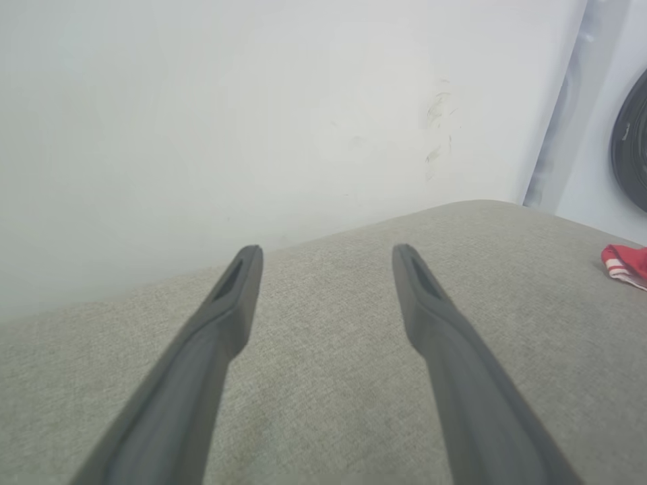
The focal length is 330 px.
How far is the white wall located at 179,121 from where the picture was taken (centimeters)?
40.5
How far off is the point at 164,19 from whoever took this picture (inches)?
14.0
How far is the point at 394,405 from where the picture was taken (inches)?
6.8
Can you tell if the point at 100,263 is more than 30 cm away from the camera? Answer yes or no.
yes
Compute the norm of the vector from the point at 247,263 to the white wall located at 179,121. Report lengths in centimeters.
37.8
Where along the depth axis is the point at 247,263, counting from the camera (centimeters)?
9.7
